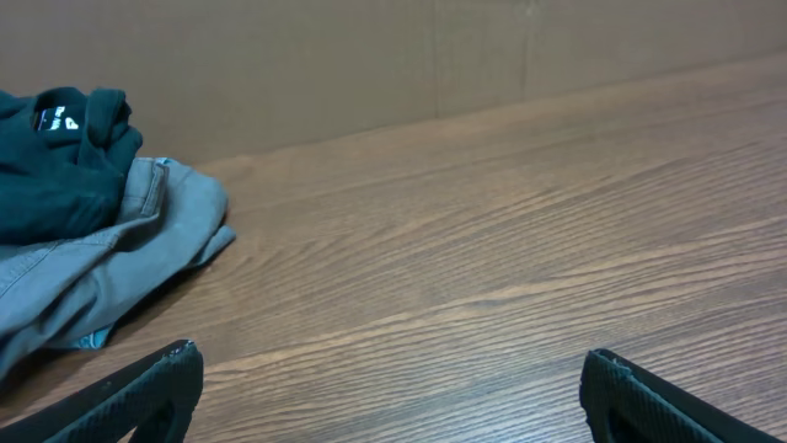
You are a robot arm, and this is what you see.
If an object sitting exactly at the photo's centre swapped places with the grey garment at [75, 282], which way would that object move, right or left?
left
If the dark garment at [64, 160] is the target, which direction of camera turn would worsen the aim, right or left?
right
